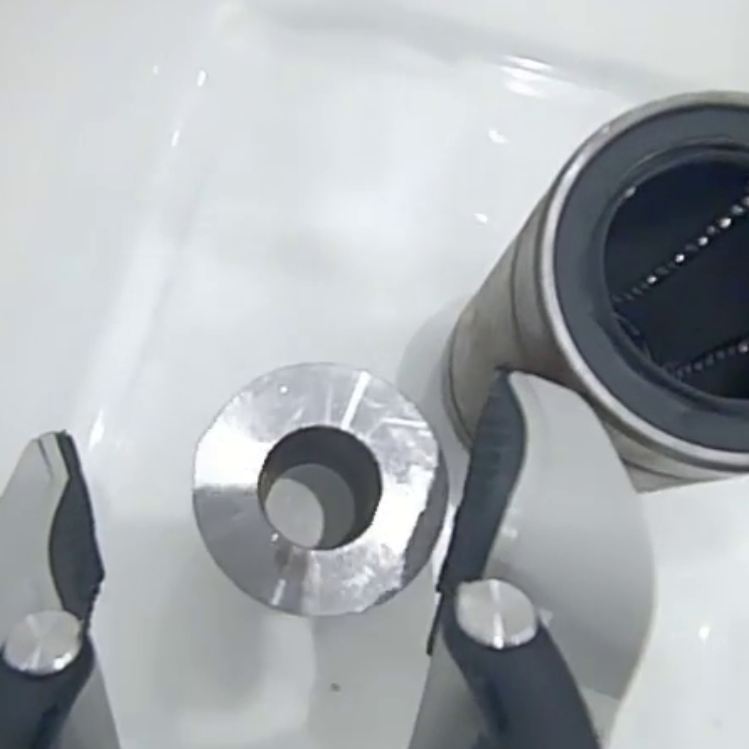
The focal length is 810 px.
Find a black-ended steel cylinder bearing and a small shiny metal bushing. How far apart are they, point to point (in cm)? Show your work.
Black-ended steel cylinder bearing: at (717, 275), depth ≈ 12.0 cm
Small shiny metal bushing: at (320, 478), depth ≈ 12.5 cm
Difference in the image plane ≈ 6.7 cm
Depth difference = 12.5 - 12.0 = 0.5 cm
Distance = sqrt(difference in the image plane^2 + depth difference^2) = sqrt(6.7^2 + 0.5^2) = 6.7 cm
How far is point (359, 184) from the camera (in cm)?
17.7
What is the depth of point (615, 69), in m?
0.175
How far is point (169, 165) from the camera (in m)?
0.177
